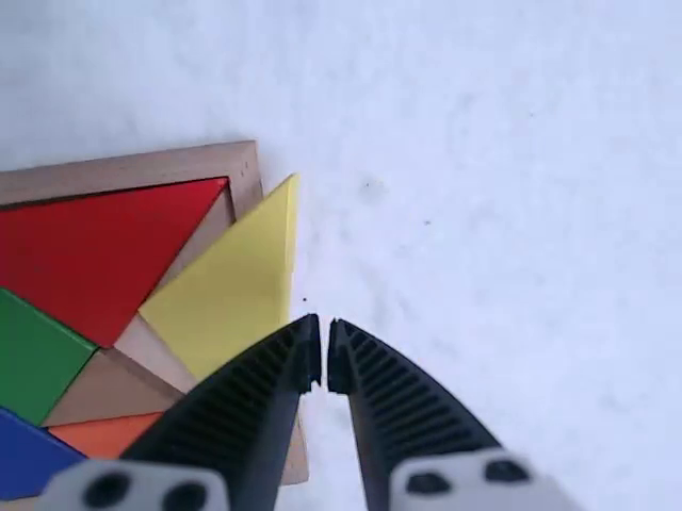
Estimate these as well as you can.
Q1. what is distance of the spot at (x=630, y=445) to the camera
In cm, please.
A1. Roughly 18.7 cm.

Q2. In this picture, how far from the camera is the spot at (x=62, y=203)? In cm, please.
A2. Roughly 14.8 cm.

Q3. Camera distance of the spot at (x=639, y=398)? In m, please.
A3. Roughly 0.183 m.

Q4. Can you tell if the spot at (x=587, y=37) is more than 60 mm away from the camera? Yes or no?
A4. Yes.

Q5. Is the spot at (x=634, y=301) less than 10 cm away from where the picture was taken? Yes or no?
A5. No.

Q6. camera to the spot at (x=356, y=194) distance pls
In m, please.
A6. Roughly 0.161 m.

